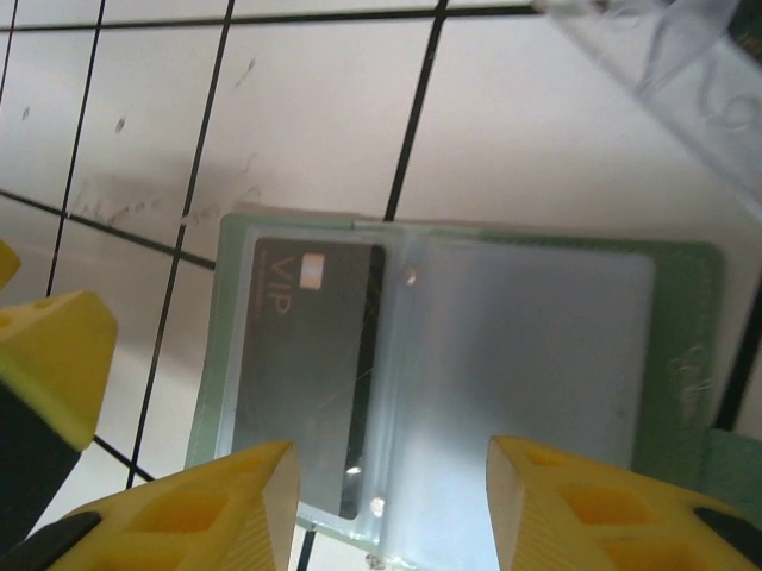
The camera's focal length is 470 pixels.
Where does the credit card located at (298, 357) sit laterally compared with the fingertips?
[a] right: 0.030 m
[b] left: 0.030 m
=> b
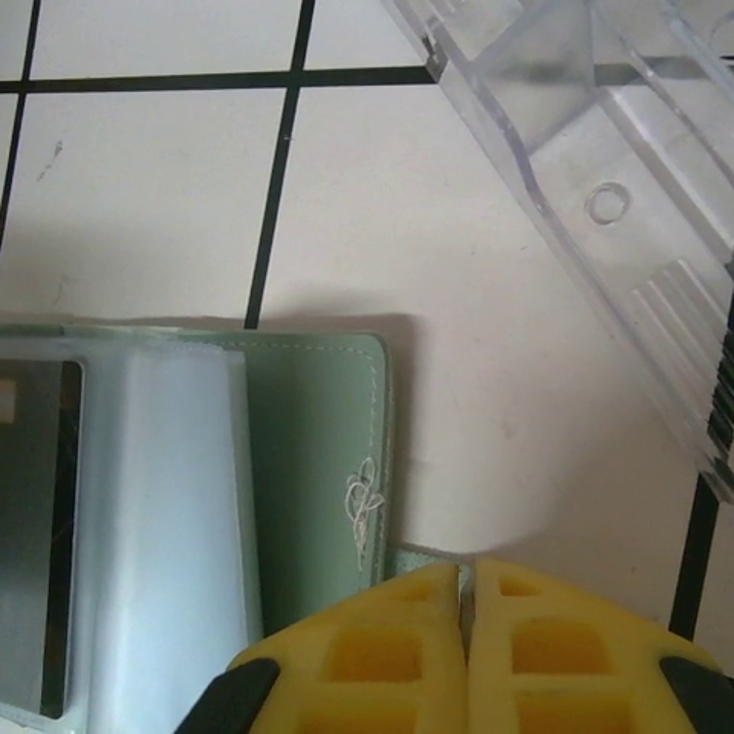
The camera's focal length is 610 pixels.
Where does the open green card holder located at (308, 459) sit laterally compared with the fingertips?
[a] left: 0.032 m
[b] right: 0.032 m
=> a
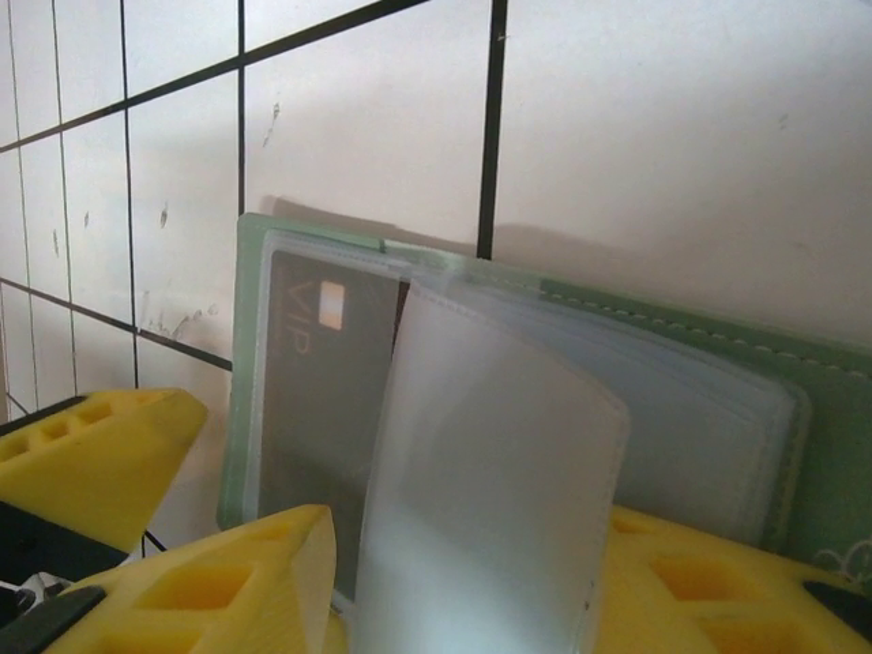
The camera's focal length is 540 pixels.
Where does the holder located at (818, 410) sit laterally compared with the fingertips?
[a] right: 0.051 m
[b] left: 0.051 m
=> a
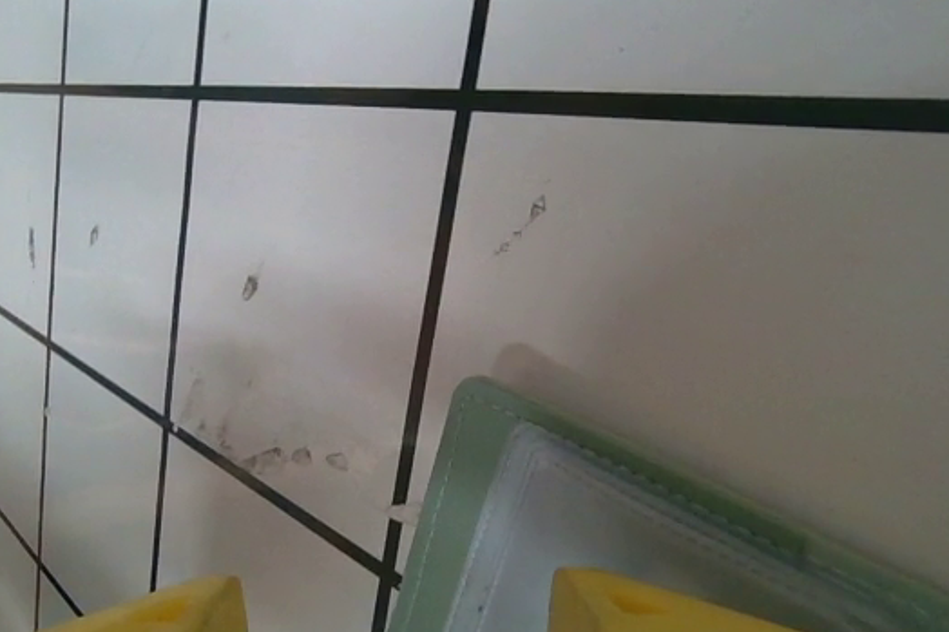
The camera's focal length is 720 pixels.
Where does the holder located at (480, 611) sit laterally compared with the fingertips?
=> Right: 0.017 m
